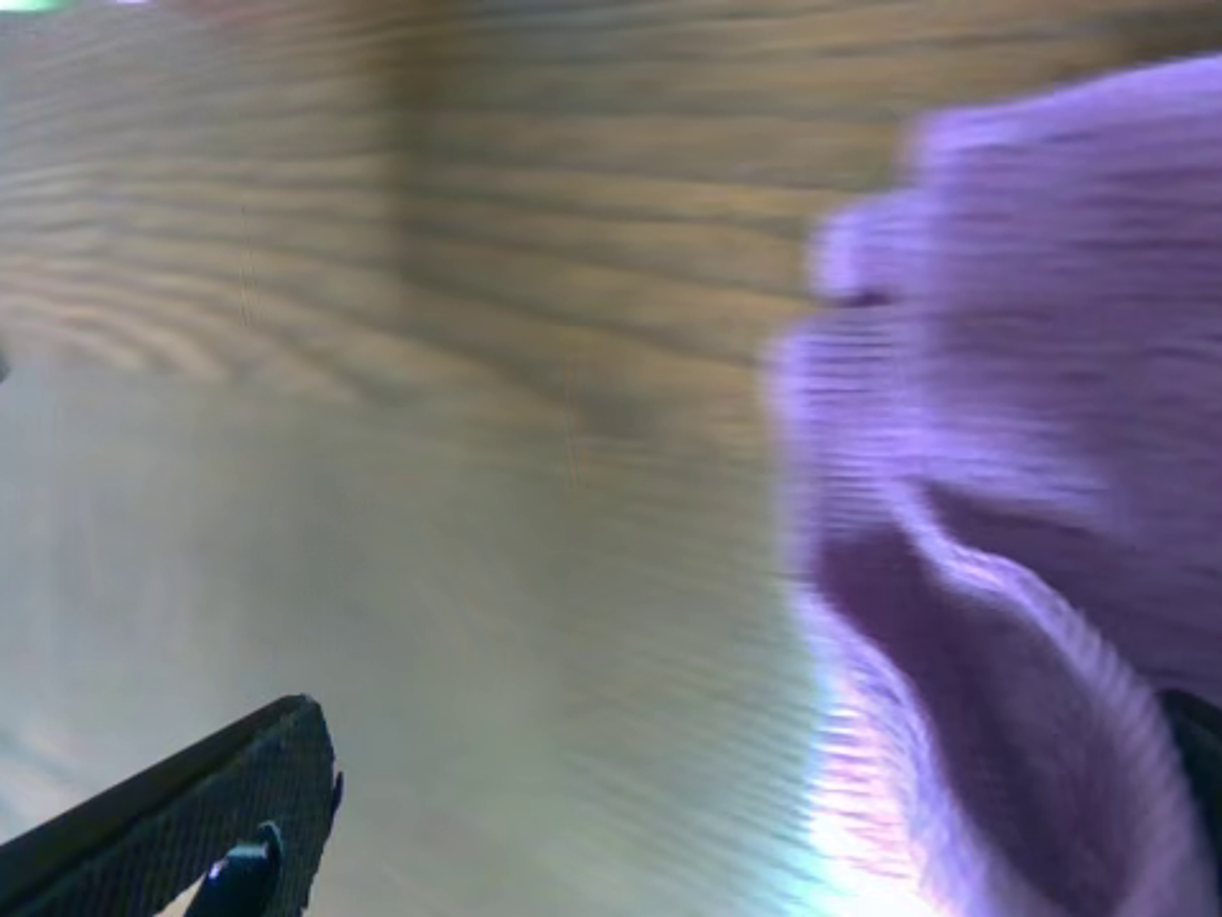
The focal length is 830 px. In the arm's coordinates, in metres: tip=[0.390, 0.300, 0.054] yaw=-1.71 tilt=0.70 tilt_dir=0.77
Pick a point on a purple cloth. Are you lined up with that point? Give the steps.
Purple cloth: pixel (1162, 373)
Where the gripper would land if lowered vertically: (918, 643)
Gap right in the image ≈ 0.040 m
Gap up in the image ≈ 0.046 m
Image right, in the arm's axes = (cos(yaw), sin(yaw)) = (cos(-1.71), sin(-1.71)) = (-0.139, -0.990)
Image up, in the arm's axes = (-sin(yaw), cos(yaw)) = (0.990, -0.139)
Move = gap right × image right + gap up × image up = 0.040 × (-0.139, -0.990) + 0.046 × (0.990, -0.139) = (0.040, -0.046) m
Goal = tip + move = (0.390, 0.300) + (0.040, -0.046) = (0.430, 0.254) m
Distance to move = √(0.040² + (-0.046)²) = 0.061 m
Lined up (within 0.02 m)? 0.061 ≥ 0.02, so no
